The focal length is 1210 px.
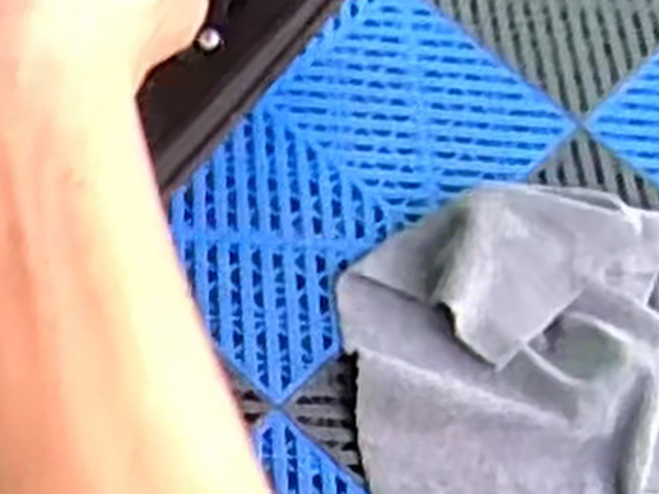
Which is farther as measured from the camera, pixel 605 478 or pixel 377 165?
pixel 377 165

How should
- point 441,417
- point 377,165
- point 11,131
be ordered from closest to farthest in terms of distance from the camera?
1. point 11,131
2. point 441,417
3. point 377,165

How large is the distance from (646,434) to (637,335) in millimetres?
73

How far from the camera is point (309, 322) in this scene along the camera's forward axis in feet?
2.953

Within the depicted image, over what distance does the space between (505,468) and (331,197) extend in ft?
0.808

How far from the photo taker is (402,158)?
100.6 cm

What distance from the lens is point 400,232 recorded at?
37.00 inches

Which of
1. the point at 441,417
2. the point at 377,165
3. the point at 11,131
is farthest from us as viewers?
the point at 377,165

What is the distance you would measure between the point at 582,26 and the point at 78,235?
36.06 inches

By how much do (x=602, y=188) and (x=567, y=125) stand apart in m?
0.061

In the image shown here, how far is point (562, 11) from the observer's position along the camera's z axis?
44.13 inches

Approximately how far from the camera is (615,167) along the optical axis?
3.423 feet

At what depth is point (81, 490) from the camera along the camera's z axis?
25.5 centimetres

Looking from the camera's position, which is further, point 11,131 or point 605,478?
point 605,478

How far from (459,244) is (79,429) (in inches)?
26.53

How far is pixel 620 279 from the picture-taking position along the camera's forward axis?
38.53 inches

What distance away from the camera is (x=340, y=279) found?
0.923 m

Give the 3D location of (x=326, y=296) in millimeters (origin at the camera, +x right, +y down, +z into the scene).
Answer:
(-3, 37, 915)

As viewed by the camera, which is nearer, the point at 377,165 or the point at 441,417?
the point at 441,417

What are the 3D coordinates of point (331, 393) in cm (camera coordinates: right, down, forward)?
(0.1, 10.5, 87.3)

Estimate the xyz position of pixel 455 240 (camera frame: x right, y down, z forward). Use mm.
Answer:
(91, -5, 917)

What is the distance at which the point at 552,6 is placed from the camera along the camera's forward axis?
1123 millimetres

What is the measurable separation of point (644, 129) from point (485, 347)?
0.916 ft
